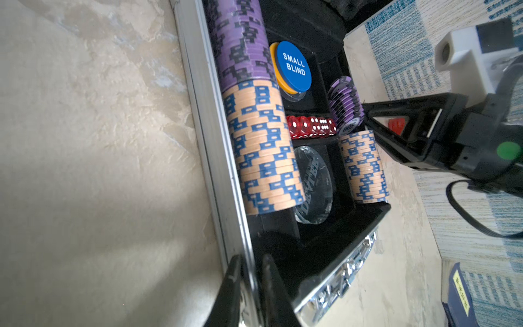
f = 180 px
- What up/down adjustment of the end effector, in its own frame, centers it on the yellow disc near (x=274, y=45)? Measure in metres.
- 0.099 metres up.
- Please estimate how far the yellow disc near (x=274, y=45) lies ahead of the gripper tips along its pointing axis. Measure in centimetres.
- Around 12.8 centimetres.
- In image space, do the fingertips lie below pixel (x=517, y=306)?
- No.
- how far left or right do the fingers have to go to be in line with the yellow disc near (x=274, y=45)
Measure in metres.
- 0.019 metres to the right.
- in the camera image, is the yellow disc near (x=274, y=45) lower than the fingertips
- No.
